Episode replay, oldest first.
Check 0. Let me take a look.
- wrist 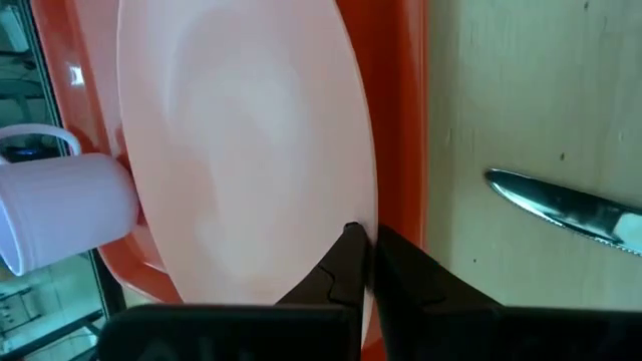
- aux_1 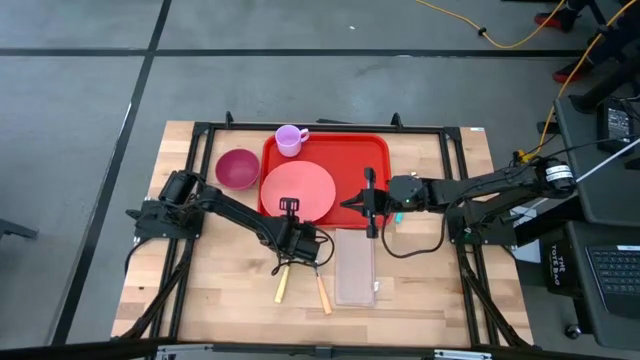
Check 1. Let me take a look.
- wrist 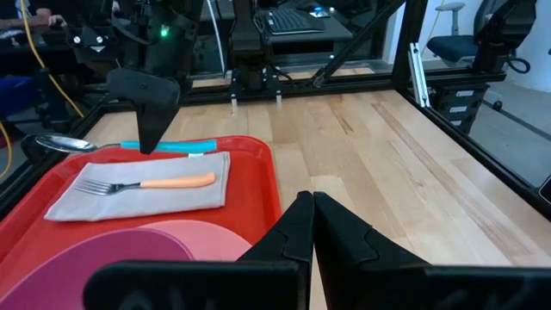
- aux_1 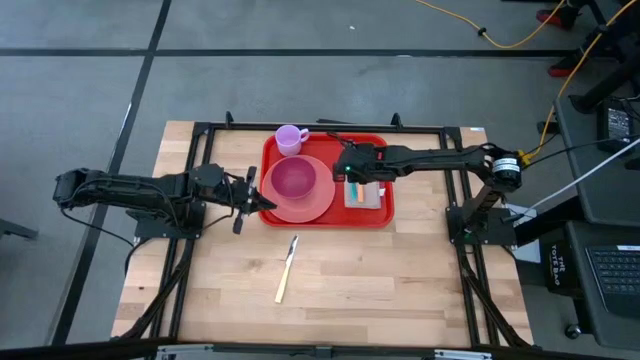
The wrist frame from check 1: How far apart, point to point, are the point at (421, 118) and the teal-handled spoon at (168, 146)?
50.3 cm
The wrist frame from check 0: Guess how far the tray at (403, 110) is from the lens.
12.7 cm
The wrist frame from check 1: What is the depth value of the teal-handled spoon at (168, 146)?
49.0 cm
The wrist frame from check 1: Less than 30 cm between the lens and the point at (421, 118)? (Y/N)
N
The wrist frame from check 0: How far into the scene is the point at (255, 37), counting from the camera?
14.0 cm
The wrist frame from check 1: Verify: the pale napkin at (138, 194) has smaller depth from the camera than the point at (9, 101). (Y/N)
Y
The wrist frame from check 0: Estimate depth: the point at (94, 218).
26.1 cm
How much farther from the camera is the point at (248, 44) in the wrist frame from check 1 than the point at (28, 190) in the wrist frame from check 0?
36.2 cm
